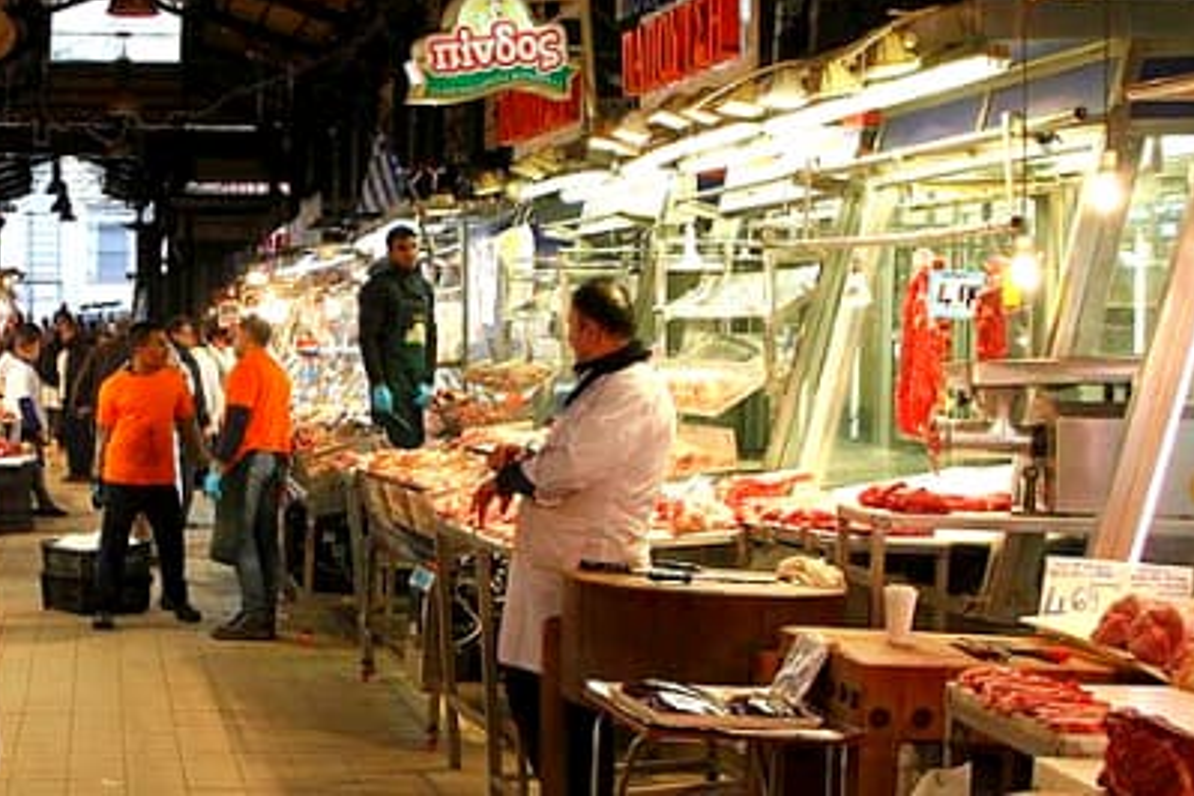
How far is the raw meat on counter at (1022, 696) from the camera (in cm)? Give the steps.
Edges: (960, 674), (1104, 725)
True span ≈ 33.9 cm
Span in the image = √((1104 - 960)² + (725 - 674)²) = 153 px
Focal length ≈ 2320 px
Distance = focal length · true span / span in the image = 2320 · 33.9 / 153 = 514.0 cm
